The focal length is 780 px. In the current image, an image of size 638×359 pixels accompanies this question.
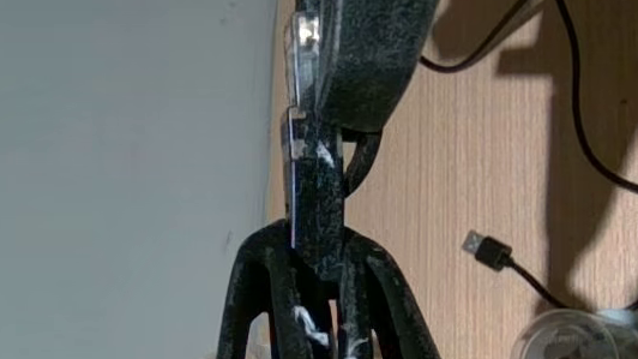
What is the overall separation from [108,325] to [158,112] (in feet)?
0.539

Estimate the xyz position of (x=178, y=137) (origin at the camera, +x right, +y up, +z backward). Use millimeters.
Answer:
(-107, 31, -588)

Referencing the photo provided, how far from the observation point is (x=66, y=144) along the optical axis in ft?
1.710

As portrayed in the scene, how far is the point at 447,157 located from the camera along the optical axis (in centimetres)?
50.9

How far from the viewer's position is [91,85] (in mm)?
545

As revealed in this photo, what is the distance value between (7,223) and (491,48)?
321mm

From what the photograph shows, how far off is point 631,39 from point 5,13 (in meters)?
0.376

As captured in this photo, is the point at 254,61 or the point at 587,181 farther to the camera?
the point at 254,61

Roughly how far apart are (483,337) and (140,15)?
33.9 cm

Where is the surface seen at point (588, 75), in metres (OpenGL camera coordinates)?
(0.145, 0.055, -0.451)

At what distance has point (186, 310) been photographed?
0.561 meters

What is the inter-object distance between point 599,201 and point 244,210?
0.283m

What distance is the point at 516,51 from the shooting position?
49.1cm

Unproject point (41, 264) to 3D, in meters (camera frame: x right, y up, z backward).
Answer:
(-0.181, -0.055, -0.489)

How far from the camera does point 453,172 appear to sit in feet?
1.651

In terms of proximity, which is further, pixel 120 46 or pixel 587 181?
pixel 120 46

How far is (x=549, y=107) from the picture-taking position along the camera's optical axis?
1.521 feet

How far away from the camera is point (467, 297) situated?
1.553 feet

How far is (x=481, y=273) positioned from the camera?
470 millimetres

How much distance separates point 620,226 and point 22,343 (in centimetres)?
35.4
